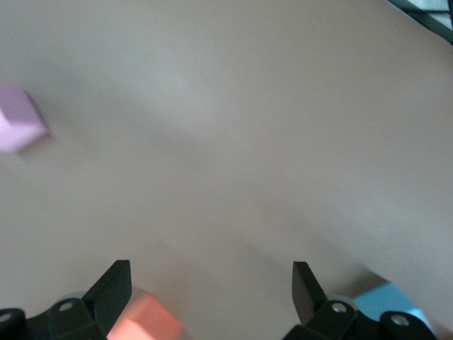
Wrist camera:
- If I tell someone standing where the camera is to look right of the purple block at pixel (23, 127) to find the orange block at pixel (145, 320), is that correct advice?
A) yes
B) no
- A
- Pushing the orange block at pixel (145, 320) from its left side in the image, would it travel toward the edge or the middle of the photo?
A) the edge
B) the middle
- B
- If you read the photo like a line of Hebrew text, does the purple block at pixel (23, 127) come before or after the middle?
A) after
B) before
- A
